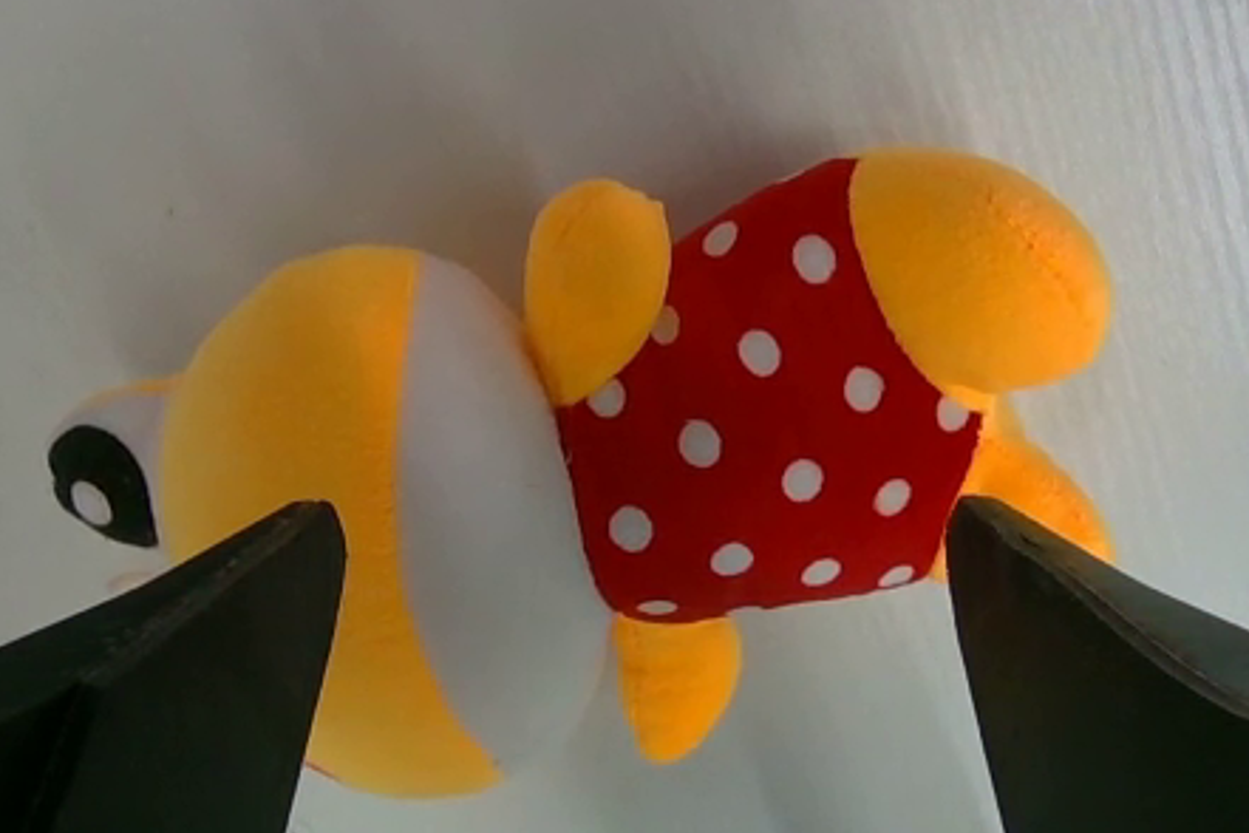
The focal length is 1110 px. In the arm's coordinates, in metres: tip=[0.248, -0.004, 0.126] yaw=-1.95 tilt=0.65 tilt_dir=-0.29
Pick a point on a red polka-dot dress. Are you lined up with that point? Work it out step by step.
Red polka-dot dress: pixel (746, 429)
Where the gripper would land if lowered straight down: (660, 439)
Offset right in the image ≈ 0.014 m
Offset up in the image ≈ 0.001 m
Image right, in the arm's axes = (cos(yaw), sin(yaw)) = (cos(-1.95), sin(-1.95)) = (-0.370, -0.929)
Image up, in the arm's axes = (-sin(yaw), cos(yaw)) = (0.929, -0.370)
Move = offset right × image right + offset up × image up = 0.014 × (-0.370, -0.929) + 0.001 × (0.929, -0.370) = (-0.004, -0.013) m
Goal = tip + move = (0.248, -0.004) + (-0.004, -0.013) = (0.244, -0.017) m
Distance to move = √((-0.004)² + (-0.013)²) = 0.014 m
Lined up (within 0.02 m)? 0.014 < 0.02, so yes
